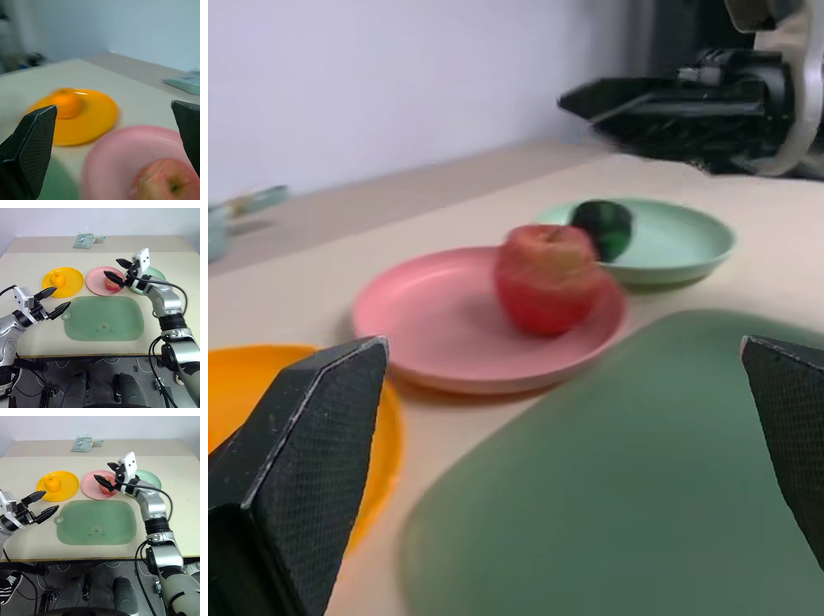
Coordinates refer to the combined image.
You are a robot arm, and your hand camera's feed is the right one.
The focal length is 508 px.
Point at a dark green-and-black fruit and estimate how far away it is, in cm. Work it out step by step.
Position in the image: (602, 227)
Opposite edges: (585, 201), (626, 249)
Size in pixels = sqrt((626 - 585)^2 + (249 - 201)^2) = 63 px
True size ≈ 5.6 cm
Distance = focal length * true size / size in pixels = 508 * 5.6 / 63 = 45.2 cm
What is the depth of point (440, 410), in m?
0.29
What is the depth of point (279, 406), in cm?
6.8
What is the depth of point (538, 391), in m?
0.30
